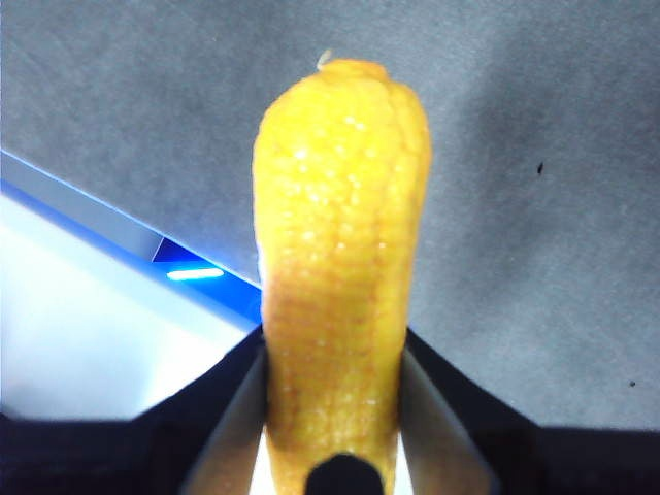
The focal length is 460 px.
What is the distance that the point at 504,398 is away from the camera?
266 millimetres

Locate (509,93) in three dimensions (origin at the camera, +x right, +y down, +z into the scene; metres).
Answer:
(0.092, -0.082, 0.251)

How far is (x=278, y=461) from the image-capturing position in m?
0.109

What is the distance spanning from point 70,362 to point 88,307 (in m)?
0.041

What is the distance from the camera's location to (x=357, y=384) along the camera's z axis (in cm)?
10.2

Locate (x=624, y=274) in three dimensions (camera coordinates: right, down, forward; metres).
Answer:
(0.154, 0.015, 0.251)

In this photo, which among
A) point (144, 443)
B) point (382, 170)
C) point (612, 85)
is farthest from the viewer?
point (612, 85)

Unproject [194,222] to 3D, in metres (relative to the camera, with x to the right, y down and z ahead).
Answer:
(-0.087, -0.014, 0.281)

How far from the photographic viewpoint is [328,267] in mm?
96

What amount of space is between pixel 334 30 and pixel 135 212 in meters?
0.160

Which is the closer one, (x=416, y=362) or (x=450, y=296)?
(x=416, y=362)

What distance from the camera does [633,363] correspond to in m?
0.254

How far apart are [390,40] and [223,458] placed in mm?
234

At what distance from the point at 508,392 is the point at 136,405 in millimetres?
232

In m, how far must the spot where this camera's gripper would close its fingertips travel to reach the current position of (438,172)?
0.163

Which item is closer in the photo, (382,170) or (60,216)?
(382,170)

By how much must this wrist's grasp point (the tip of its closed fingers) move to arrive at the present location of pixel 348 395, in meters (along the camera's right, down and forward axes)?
(0.001, 0.003, -0.021)

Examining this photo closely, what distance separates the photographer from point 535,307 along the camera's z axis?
0.259 meters

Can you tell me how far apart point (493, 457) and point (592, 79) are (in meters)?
0.238

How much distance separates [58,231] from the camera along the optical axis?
11.65 inches

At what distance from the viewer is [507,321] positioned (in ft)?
0.859

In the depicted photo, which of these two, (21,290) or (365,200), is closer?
(365,200)

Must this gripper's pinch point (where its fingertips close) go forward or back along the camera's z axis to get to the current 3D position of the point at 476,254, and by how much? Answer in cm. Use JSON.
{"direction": "forward", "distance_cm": 13.8}

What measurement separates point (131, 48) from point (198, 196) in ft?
0.313

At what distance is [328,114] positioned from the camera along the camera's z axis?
0.302 ft

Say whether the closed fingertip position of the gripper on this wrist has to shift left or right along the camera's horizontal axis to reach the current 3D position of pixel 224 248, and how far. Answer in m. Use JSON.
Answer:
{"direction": "left", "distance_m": 0.070}

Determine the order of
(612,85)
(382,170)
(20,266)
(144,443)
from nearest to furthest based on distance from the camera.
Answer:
1. (144,443)
2. (382,170)
3. (612,85)
4. (20,266)
